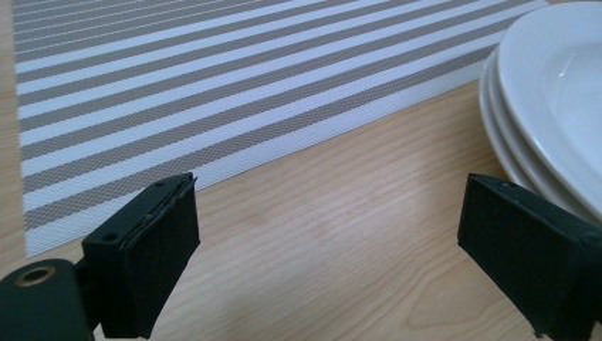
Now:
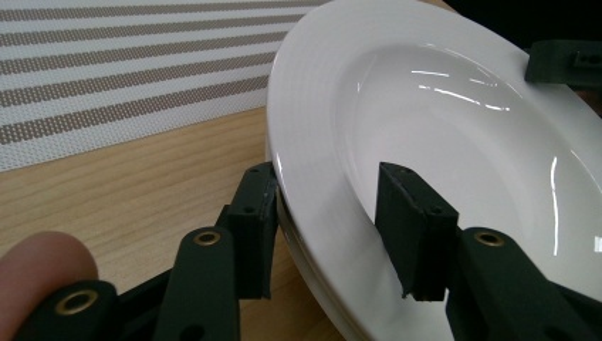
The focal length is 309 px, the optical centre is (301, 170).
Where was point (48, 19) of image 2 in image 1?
[268, 40]
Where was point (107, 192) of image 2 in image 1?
[350, 169]
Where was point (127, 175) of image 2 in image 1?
[359, 156]
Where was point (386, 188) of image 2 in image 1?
on the gripper
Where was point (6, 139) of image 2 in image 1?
[277, 133]
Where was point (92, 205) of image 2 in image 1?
[344, 178]
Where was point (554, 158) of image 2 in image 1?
out of view
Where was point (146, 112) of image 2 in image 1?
[357, 106]
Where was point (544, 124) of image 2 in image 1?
out of view
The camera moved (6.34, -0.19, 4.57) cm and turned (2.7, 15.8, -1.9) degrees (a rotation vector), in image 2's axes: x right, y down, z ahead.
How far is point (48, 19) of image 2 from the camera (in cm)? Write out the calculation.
Same point in image 1: (268, 40)
Lens distortion: small
With the camera's turn undone = (268, 40) rotated by (-2.7, -15.8, 1.9) degrees = (183, 46)
Disparity in x = 183 - 48 = 135 px
Pixels from centre = 183 - 301 = -118 px
Depth = (focal length · move right - pixels from centre · move ahead) / disparity = (309 · 6.34 - (-118) · 4.57) / 135 = (1959.06 - (-539.26)) / 135 = 2498.32 / 135 = 18.5 cm
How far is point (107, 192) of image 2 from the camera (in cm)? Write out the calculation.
Same point in image 1: (350, 169)
Lens distortion: small
With the camera's turn undone = (350, 169) rotated by (-2.7, -15.8, 1.9) degrees = (264, 184)
Disparity in x = 264 - 107 = 157 px
Pixels from centre = 264 - 301 = -37 px
Depth = (focal length · move right - pixels from centre · move ahead) / disparity = (309 · 6.34 - (-37) · 4.57) / 157 = (1959.06 - (-169.09)) / 157 = 2128.15 / 157 = 13.6 cm
